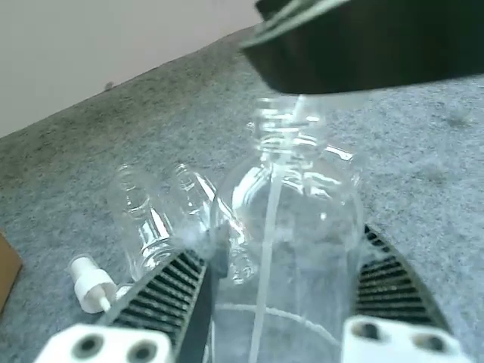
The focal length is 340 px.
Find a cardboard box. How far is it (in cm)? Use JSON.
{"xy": [10, 262], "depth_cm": 24.2}
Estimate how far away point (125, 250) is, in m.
0.257
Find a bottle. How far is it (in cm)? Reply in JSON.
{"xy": [144, 217], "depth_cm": 28.0}
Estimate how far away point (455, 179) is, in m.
0.271
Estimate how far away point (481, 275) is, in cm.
21.0
